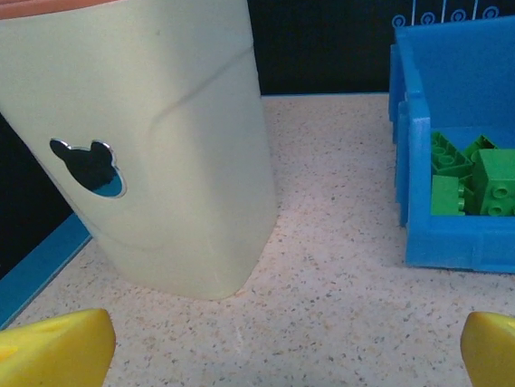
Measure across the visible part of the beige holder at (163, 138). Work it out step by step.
Physical span: about 15.6 cm
Edge pixels: (23, 141), (267, 141)
Apparent span = 267 - 23 = 244 px
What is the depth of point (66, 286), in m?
0.295
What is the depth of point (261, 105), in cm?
25.9
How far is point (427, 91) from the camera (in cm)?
36.6
